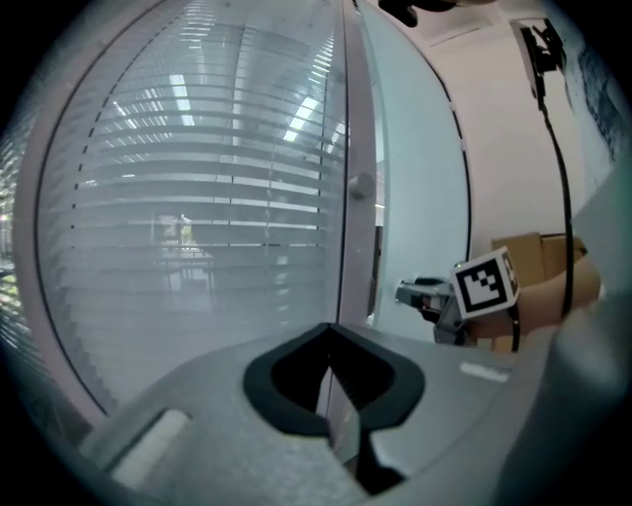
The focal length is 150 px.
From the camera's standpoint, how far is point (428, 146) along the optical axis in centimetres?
29.2

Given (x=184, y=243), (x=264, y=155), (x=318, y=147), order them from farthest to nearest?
(x=318, y=147) → (x=264, y=155) → (x=184, y=243)

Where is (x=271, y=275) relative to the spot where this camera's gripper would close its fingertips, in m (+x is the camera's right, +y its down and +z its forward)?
(-0.057, -0.028, 0.033)

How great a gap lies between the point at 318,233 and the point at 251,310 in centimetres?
10.9

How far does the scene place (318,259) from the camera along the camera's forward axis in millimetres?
168

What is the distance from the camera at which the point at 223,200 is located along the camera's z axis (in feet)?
0.37

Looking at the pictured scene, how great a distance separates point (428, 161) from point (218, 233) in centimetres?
45.6

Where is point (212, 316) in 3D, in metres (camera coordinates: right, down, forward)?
(-0.104, 0.064, 0.118)

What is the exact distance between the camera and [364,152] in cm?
17.7

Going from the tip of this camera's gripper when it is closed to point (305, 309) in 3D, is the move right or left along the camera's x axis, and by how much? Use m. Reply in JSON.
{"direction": "left", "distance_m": 0.026}

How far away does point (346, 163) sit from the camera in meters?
0.17

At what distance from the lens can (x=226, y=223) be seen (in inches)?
4.63

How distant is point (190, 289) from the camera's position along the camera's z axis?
0.11 m

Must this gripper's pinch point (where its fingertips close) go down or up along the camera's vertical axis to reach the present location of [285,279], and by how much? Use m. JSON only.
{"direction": "up", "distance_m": 0.023}

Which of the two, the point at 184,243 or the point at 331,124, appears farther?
the point at 331,124

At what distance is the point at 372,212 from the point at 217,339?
23.5 cm

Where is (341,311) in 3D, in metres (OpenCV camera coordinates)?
(0.027, 0.081, 0.185)

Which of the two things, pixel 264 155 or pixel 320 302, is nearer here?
pixel 264 155

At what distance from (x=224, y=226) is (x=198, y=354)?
143 millimetres

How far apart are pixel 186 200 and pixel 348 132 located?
199mm

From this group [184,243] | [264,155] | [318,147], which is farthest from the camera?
[318,147]

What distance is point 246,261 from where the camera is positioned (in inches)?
5.12

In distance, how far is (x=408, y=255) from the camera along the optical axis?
292mm

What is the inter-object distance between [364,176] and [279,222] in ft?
0.40

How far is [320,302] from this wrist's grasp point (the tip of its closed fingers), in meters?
0.07

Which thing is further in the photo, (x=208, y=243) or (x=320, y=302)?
(x=320, y=302)

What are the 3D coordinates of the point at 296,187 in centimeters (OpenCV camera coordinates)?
(-2.4, -6.5, 14.5)
